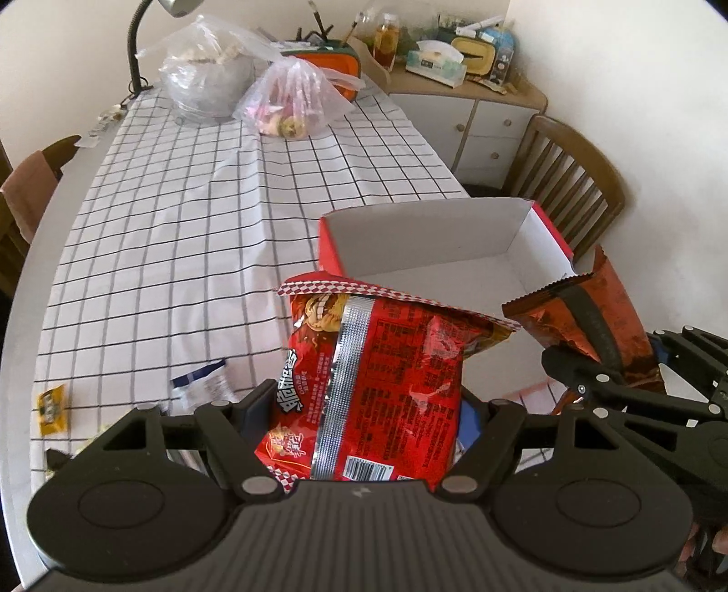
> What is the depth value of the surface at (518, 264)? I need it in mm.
About 446 mm.
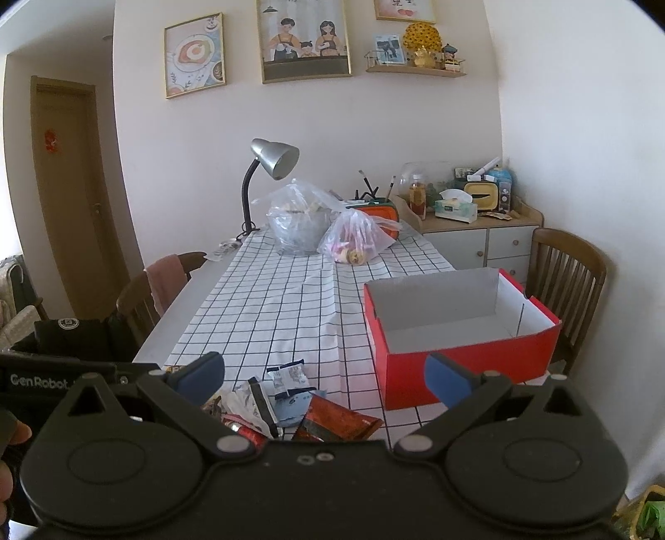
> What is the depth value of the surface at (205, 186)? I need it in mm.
About 1255 mm.
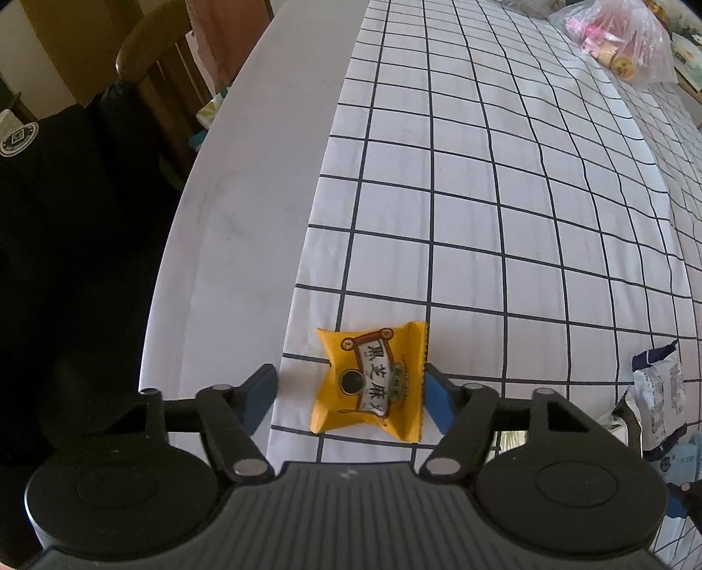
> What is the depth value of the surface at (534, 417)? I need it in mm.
About 73 mm.
